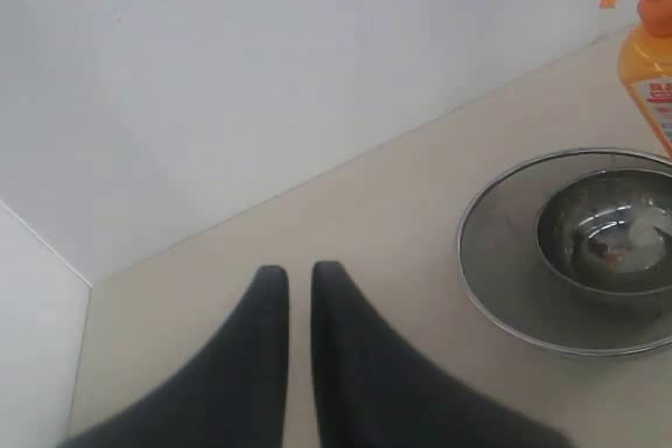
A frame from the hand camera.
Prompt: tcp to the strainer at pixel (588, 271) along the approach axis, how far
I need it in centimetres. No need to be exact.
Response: 33

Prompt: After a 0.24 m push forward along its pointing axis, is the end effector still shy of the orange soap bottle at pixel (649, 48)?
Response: Yes.

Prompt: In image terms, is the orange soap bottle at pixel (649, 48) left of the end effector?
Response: No.

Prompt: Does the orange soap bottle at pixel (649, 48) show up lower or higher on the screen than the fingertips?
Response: Higher.

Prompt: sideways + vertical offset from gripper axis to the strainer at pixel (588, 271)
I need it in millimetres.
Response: right by 245 / down by 178

